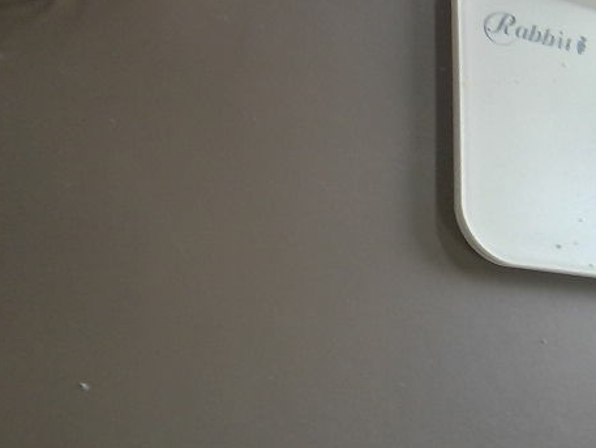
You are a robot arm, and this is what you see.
[INFO] deeper object, the spot at column 523, row 12 vs the spot at column 88, row 419: The spot at column 523, row 12.
[INFO] more remote of the spot at column 569, row 37 and the spot at column 590, row 354: The spot at column 569, row 37.
[INFO] the spot at column 154, row 94 observed depth: 12.6 in.
[INFO] Euclidean distance the spot at column 88, row 419 to the spot at column 591, row 272: 11.4 in.
[INFO] the spot at column 524, row 132 z distance from camera: 15.3 in.
[INFO] the spot at column 591, row 272 depth (from camera): 14.3 in.
